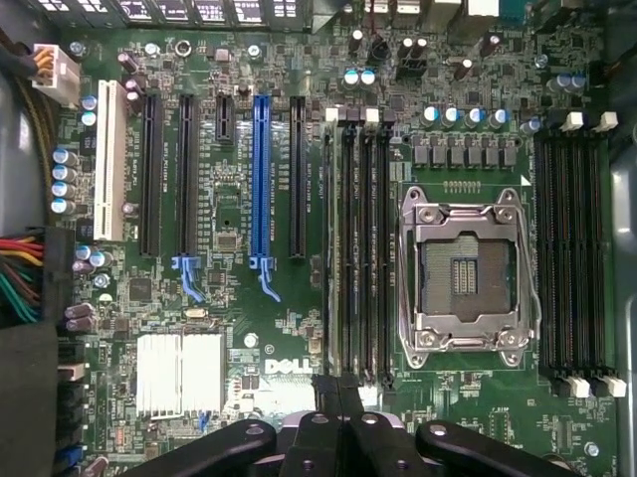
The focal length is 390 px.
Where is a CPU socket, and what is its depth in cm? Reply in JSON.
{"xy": [468, 297], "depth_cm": 22.2}
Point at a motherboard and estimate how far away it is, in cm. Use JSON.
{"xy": [365, 198], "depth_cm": 22.3}
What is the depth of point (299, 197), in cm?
22.1
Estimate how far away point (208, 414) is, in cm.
21.4
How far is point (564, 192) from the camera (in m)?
0.226
